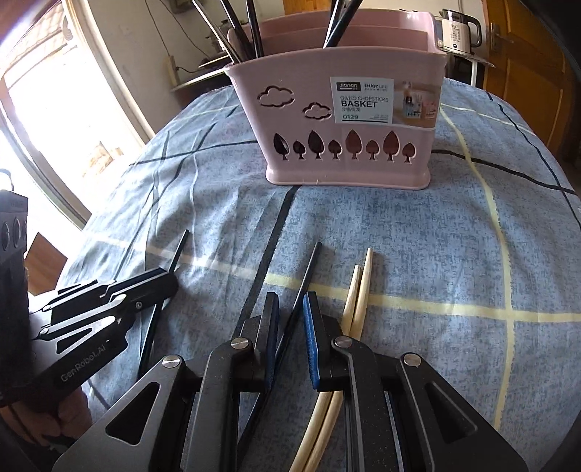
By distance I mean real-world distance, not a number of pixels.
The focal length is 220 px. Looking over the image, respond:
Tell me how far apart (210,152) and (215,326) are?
212mm

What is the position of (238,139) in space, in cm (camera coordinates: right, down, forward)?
(-6.3, -12.9, 25.2)

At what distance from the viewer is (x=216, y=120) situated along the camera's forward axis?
0.32 metres

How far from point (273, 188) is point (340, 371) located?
0.499 feet

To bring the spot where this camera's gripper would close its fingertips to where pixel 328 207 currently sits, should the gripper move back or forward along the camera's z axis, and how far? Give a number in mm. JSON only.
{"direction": "forward", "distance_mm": 31}

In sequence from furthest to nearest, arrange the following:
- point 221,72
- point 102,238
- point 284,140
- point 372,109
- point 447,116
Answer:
1. point 221,72
2. point 102,238
3. point 447,116
4. point 284,140
5. point 372,109

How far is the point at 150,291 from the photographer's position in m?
0.13

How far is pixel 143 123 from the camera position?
39.99 inches

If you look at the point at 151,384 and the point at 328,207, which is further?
the point at 328,207

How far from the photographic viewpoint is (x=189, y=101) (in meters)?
1.21

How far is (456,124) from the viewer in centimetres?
19.0

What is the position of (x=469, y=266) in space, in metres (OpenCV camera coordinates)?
(0.116, 0.014, 0.108)

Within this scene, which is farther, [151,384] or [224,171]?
[224,171]

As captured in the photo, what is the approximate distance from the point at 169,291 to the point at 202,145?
0.706ft

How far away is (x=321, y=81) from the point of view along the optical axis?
10.9 cm

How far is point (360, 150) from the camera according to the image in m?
0.15

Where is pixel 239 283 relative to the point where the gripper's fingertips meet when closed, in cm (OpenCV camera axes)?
(-3.4, -1.1, 1.5)

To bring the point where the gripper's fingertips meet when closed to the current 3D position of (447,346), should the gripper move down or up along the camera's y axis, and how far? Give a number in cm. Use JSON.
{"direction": "down", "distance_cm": 2.0}

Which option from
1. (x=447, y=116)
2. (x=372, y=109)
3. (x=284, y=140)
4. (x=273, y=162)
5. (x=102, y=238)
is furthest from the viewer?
(x=102, y=238)

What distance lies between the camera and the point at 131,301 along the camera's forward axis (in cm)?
11.3

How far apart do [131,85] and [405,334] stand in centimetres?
152.5

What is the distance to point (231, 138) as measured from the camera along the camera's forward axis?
259 mm

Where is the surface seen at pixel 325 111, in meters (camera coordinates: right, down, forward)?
(0.024, -0.087, 0.128)

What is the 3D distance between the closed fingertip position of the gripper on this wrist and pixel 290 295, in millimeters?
6

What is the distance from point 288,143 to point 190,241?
11.2 centimetres

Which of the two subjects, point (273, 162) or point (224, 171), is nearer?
point (273, 162)
